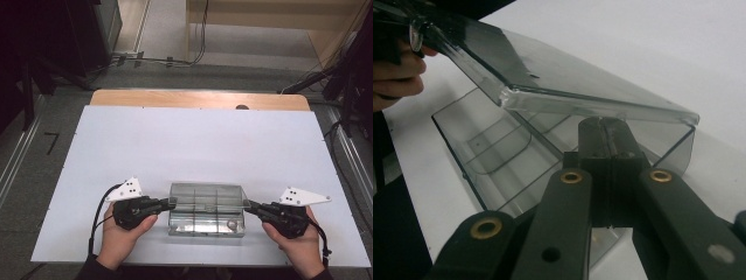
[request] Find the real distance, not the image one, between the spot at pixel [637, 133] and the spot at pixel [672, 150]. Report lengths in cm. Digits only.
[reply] 7.1
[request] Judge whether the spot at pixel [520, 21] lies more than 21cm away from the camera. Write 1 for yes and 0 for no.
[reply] 1
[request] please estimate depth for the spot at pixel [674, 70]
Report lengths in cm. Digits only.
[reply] 24.6
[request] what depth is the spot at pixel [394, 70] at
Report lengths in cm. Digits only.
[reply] 27.0
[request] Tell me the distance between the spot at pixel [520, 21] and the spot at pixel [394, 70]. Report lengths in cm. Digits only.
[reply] 24.0
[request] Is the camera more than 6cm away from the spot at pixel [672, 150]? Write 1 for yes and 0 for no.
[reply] 1
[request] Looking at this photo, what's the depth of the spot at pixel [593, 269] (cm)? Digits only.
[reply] 14.9
